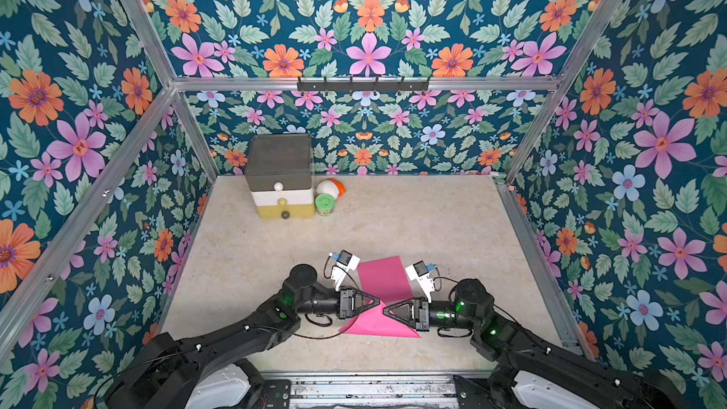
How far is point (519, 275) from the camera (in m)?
0.962
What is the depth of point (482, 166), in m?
1.235
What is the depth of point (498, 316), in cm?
64.5
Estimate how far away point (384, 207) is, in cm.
113.1
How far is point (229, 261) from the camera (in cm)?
99.2
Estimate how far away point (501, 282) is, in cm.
95.1
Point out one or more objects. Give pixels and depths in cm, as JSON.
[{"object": "small drawer cabinet", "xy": [278, 174], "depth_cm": 94.9}, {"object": "green lidded can", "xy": [326, 203], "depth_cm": 107.6}, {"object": "orange white plush toy", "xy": [333, 187], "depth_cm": 111.8}]
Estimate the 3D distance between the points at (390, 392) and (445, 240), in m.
0.494
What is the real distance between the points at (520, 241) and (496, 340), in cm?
55.3
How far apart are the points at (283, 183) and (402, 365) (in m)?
0.610
